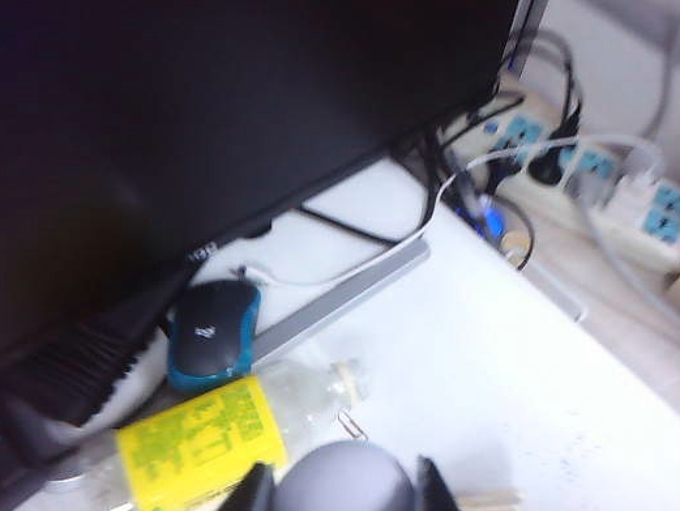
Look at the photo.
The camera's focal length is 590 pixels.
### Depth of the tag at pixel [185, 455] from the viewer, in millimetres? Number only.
334

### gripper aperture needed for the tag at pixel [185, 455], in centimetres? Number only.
5.6

